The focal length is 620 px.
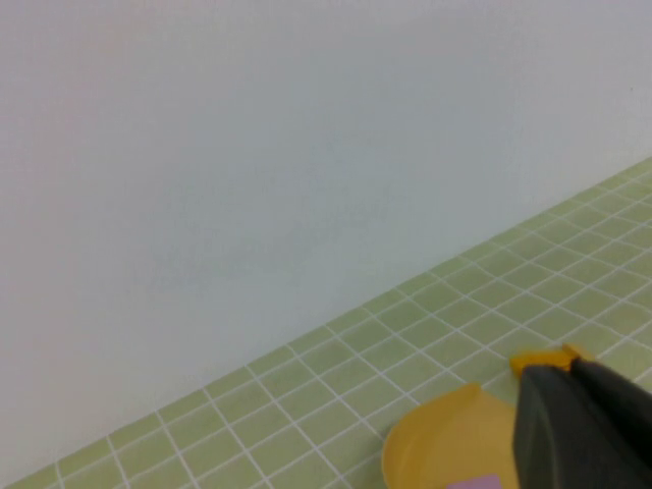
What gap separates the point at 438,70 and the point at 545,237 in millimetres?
254

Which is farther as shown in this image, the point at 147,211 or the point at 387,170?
the point at 387,170

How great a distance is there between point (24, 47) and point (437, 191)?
0.423 m

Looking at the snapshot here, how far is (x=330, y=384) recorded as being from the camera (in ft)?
1.948

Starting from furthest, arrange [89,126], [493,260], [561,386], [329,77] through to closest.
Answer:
[493,260] > [329,77] > [89,126] > [561,386]

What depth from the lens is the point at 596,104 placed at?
2.488ft

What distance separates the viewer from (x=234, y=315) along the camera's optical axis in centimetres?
61.3

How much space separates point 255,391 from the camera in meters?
0.607

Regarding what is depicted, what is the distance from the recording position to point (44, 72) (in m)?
0.443

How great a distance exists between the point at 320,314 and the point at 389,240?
0.111m

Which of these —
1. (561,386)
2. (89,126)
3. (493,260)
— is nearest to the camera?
(561,386)

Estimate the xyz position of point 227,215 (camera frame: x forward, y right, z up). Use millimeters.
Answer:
(565, -87, 39)

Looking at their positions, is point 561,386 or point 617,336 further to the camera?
point 617,336

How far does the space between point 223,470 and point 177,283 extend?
169mm

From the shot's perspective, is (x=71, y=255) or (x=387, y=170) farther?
(x=387, y=170)

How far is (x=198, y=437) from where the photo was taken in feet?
1.863

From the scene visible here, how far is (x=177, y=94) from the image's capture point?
0.498 meters

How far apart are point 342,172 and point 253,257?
0.121 metres

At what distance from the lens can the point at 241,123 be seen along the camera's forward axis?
0.535 m

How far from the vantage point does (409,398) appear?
1.825 feet

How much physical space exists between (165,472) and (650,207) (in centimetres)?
62.3

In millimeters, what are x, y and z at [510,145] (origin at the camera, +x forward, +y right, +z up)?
(711, 215, 130)

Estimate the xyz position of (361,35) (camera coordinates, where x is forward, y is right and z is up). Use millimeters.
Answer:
(559, 35, 201)
